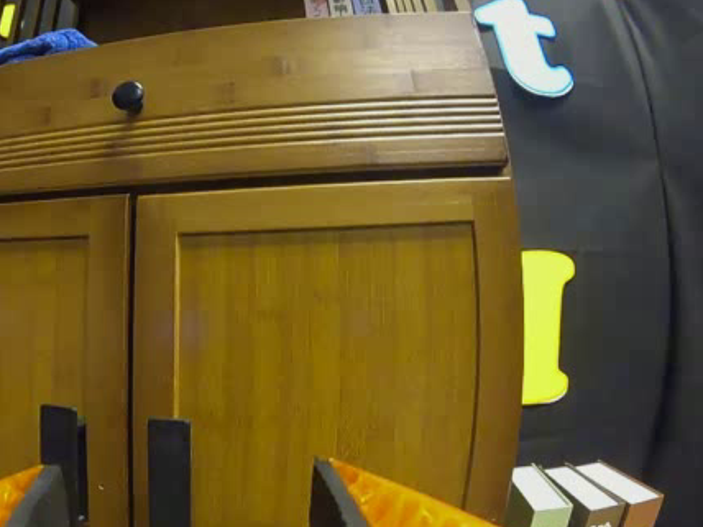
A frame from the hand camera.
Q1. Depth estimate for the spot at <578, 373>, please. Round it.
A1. Measured from the camera, the spot at <578, 373> is 90 centimeters away.

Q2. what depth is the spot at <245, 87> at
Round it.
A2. The spot at <245, 87> has a depth from the camera of 38 centimeters.

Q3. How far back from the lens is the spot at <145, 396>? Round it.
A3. The camera is separated from the spot at <145, 396> by 35 centimeters.

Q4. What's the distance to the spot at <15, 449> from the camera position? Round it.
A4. The distance from the camera to the spot at <15, 449> is 34 centimeters.

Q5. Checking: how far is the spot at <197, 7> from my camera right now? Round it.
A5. In camera coordinates, the spot at <197, 7> has a depth of 78 centimeters.

